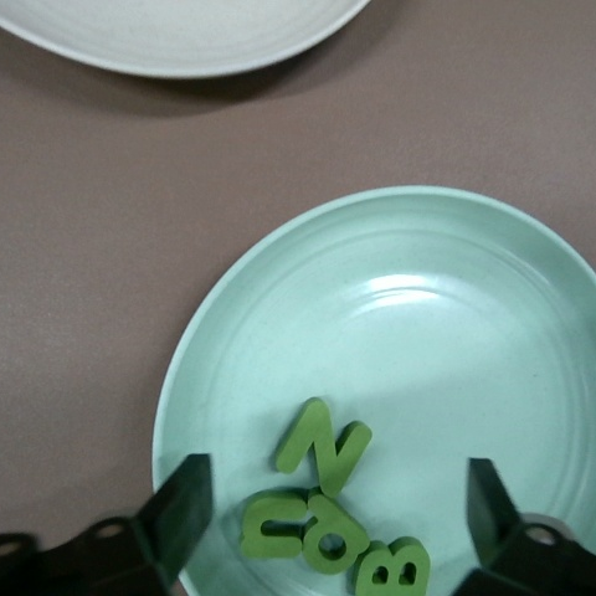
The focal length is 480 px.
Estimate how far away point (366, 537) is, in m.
0.196
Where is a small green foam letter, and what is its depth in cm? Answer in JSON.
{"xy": [312, 428], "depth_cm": 19.1}
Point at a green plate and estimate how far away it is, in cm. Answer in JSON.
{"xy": [445, 322], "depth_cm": 21.0}
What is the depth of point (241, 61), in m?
0.171
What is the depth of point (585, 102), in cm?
23.0
